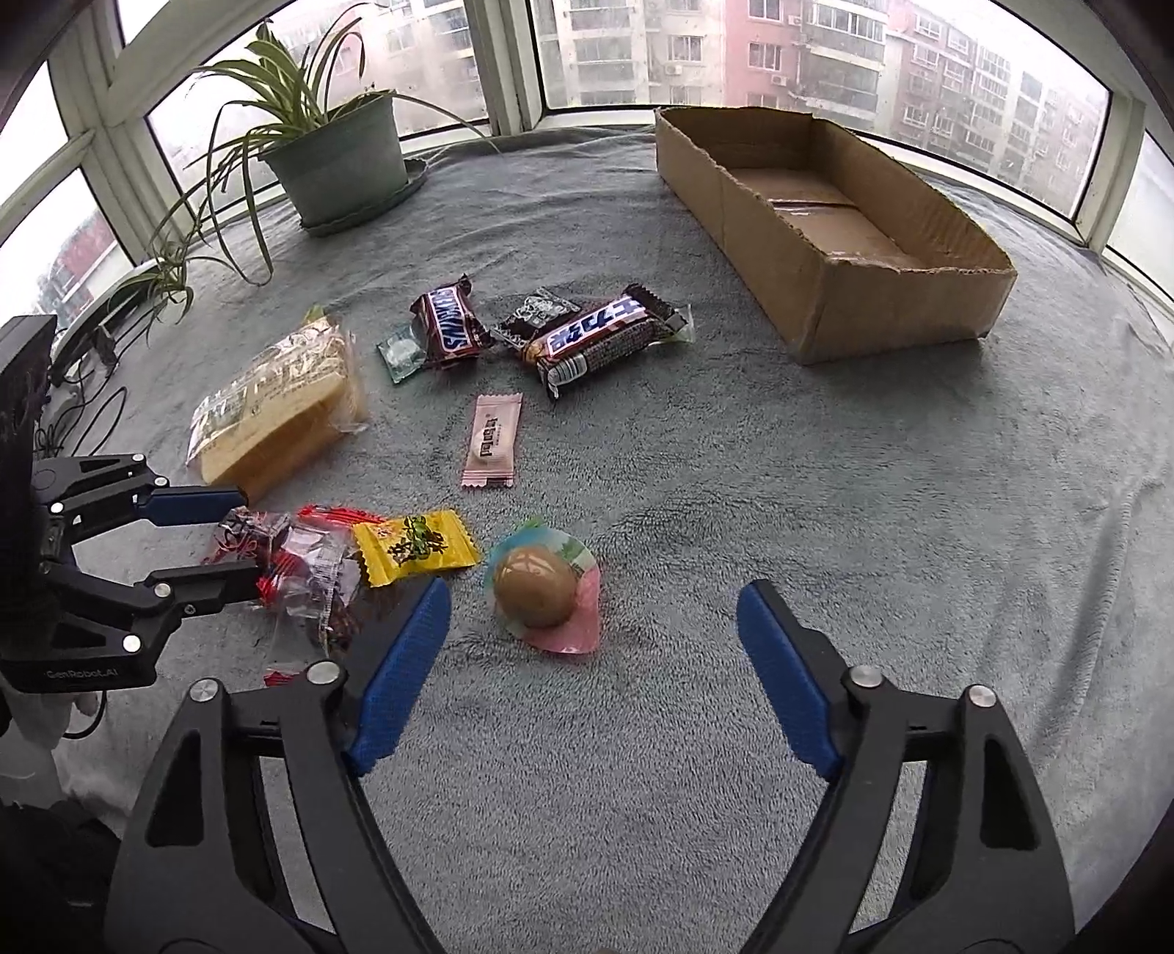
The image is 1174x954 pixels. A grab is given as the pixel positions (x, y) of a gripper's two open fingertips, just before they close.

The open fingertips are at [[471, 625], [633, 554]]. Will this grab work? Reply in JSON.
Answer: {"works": true}

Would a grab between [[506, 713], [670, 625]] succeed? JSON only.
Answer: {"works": false, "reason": "slips"}

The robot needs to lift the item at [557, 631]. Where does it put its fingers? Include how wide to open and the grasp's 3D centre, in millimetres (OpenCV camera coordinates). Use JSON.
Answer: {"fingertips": [[477, 623], [628, 558]], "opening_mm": 58, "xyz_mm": [-13, 45, 153]}

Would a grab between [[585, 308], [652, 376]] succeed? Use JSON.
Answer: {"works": true}

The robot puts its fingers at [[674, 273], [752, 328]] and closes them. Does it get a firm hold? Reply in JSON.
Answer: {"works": false, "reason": "misses"}

